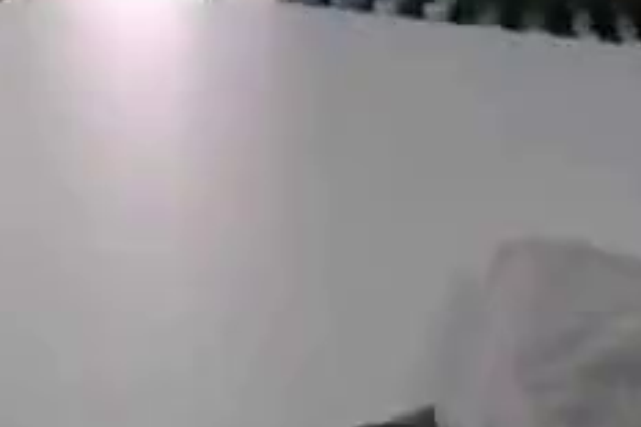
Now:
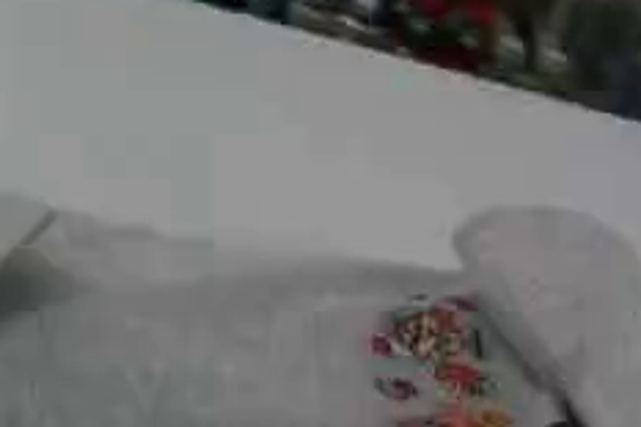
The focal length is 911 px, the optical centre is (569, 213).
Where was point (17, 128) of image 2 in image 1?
[512, 149]
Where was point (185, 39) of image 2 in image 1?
[590, 69]
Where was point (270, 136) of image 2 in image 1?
out of view
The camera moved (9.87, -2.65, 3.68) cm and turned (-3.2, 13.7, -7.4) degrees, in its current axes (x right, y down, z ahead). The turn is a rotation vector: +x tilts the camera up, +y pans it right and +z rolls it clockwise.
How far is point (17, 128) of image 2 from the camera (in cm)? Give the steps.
In image 1: (512, 149)
Lens distortion: small
Without the rotation = (512, 149) rotated by (3.2, -13.7, 7.4) degrees = (298, 72)
Disparity in x = 298 − 17 = 281 px
Pixels from centre = 298 − 569 = -271 px
Depth = (focal length × move right − pixels from centre × move ahead) / disparity = (911 × 9.87 − (-271) × 3.68) / 281 = (8991.57 − (-997.28)) / 281 = 9988.85 / 281 = 35.5 cm
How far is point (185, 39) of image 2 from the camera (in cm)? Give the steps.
In image 1: (590, 69)
Lens distortion: small
Without the rotation = (590, 69) rotated by (3.2, -13.7, 7.4) degrees = (391, 2)
Disparity in x = 391 − 185 = 206 px
Pixels from centre = 391 − 569 = -178 px
Depth = (focal length × move right − pixels from centre × move ahead) / disparity = (911 × 9.87 − (-178) × 3.68) / 206 = (8991.57 − (-655.04)) / 206 = 9646.61 / 206 = 46.8 cm
